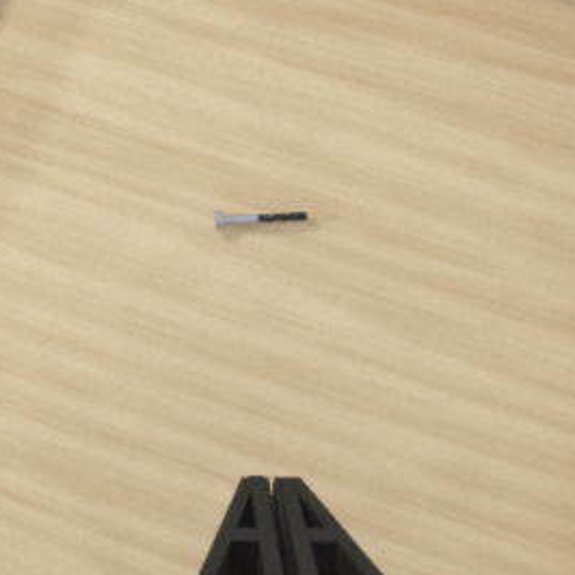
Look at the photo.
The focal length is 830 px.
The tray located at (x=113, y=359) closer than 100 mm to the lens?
Nope.
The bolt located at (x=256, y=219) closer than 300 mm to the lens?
Yep.
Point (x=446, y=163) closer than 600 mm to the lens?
Yep.
